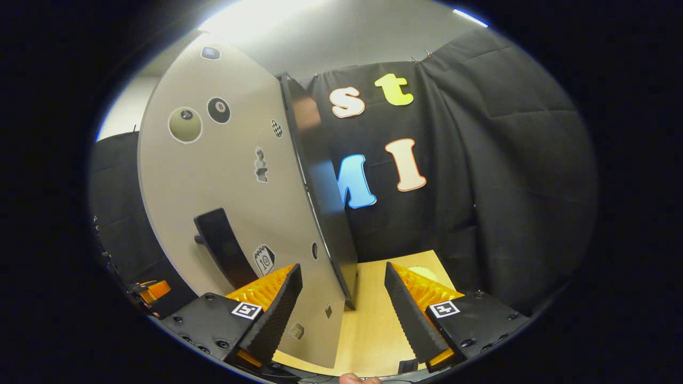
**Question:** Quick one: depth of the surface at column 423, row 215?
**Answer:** 81.3cm

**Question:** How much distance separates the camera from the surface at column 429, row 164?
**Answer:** 78.4cm

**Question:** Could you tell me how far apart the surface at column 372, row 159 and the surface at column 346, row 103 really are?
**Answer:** 38.2cm

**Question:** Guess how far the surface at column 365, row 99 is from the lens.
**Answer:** 79.4cm

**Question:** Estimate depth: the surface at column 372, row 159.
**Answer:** 81.3cm

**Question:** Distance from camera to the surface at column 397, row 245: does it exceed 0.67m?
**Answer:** Yes

